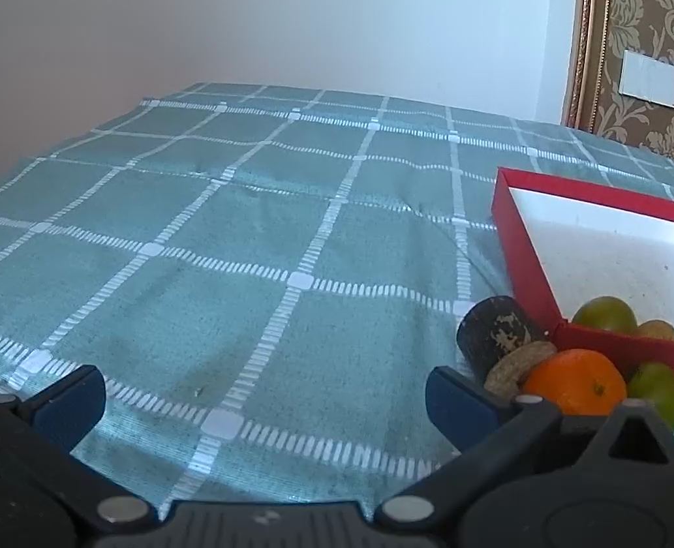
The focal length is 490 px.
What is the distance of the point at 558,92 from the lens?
2.567 ft

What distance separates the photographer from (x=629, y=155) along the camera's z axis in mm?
539

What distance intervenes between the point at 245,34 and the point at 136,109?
323 millimetres

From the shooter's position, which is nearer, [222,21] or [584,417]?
[584,417]

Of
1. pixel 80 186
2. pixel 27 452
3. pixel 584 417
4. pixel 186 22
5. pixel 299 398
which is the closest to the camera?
pixel 27 452

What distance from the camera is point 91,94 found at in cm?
75.6

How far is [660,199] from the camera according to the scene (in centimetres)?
31.8

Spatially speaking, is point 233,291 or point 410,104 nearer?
point 233,291

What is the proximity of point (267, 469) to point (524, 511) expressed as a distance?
0.347ft

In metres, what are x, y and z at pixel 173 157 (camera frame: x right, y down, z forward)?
(-0.133, -0.096, 0.376)

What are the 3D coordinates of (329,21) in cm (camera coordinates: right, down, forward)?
(-0.2, -42.7, 74.8)

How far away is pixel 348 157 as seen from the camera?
0.410 m

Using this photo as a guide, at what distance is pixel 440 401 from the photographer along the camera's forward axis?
12.9cm

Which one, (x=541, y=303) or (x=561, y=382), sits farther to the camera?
(x=541, y=303)

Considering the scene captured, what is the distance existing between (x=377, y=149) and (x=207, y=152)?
15.3cm

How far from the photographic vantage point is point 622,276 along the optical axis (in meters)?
0.273

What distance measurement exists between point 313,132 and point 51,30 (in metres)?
0.605

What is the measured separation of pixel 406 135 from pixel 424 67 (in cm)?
40.0

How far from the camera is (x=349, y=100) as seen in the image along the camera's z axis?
1.969 ft

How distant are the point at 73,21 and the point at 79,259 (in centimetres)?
69.8

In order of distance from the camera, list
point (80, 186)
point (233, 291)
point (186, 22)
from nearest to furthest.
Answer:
point (233, 291), point (80, 186), point (186, 22)

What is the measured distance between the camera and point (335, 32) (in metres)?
0.759

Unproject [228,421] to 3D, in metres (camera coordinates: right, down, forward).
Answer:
(-0.037, 0.053, 0.164)
